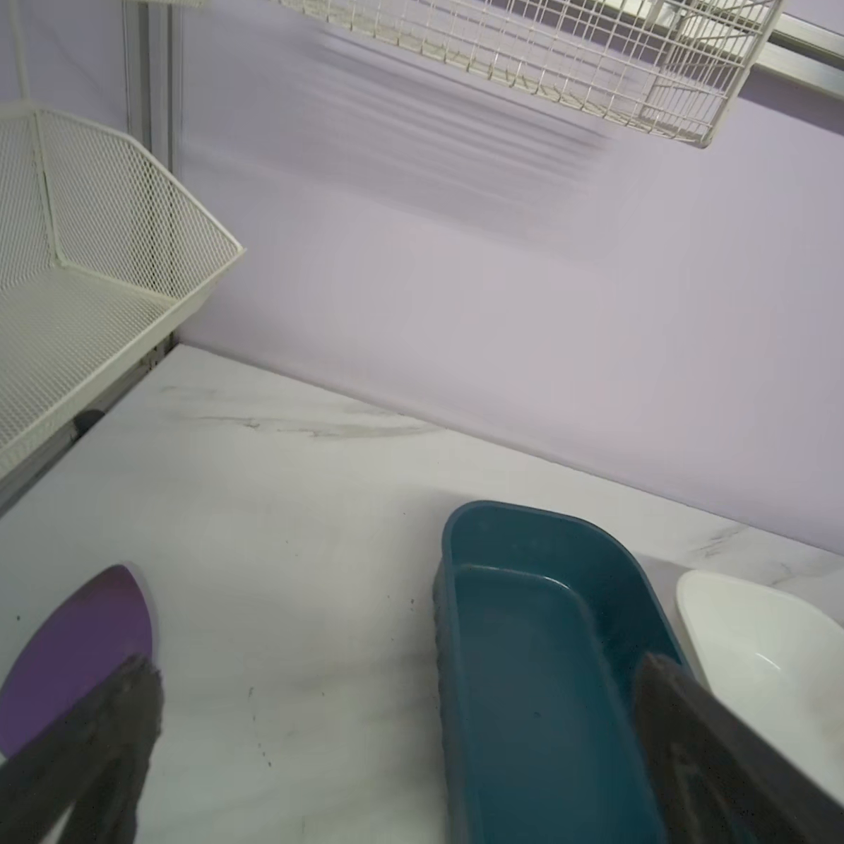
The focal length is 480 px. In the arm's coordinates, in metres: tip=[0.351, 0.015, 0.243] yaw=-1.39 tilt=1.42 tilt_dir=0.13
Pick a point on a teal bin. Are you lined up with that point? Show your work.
Teal bin: pixel (544, 619)
Spot straight below the gripper: below the picture
Offset right in the picture ≈ 0.187 m
Offset up in the picture ≈ 0.173 m
Picture right, in the arm's axes = (cos(yaw), sin(yaw)) = (cos(-1.39), sin(-1.39)) = (0.180, -0.984)
Picture up, in the arm's axes = (-sin(yaw), cos(yaw)) = (0.984, 0.180)
Move = offset right · picture right + offset up · picture up = 0.187 · (0.180, -0.984) + 0.173 · (0.984, 0.180) = (0.204, -0.153) m
New position = tip + move = (0.351, 0.015) + (0.204, -0.153) = (0.555, -0.138) m
Length of the move = √(0.204² + (-0.153)²) = 0.255 m
Lined up (within 0.02 m)? 0.255 ≥ 0.02, so no
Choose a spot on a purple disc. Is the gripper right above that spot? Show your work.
Purple disc: pixel (82, 642)
Spot straight below the gripper: below the picture
Offset right in the picture ≈ -0.124 m
Offset up in the picture ≈ 0.109 m
Picture right, in the arm's axes = (cos(yaw), sin(yaw)) = (cos(-1.39), sin(-1.39)) = (0.180, -0.984)
Picture up, in the arm's axes = (-sin(yaw), cos(yaw)) = (0.984, 0.180)
Move = offset right · picture right + offset up · picture up = -0.124 · (0.180, -0.984) + 0.109 · (0.984, 0.180) = (0.085, 0.142) m
New position = tip + move = (0.351, 0.015) + (0.085, 0.142) = (0.436, 0.157) m
Length of the move = √(0.085² + 0.142²) = 0.165 m
Lined up (within 0.02 m)? 0.165 ≥ 0.02, so no
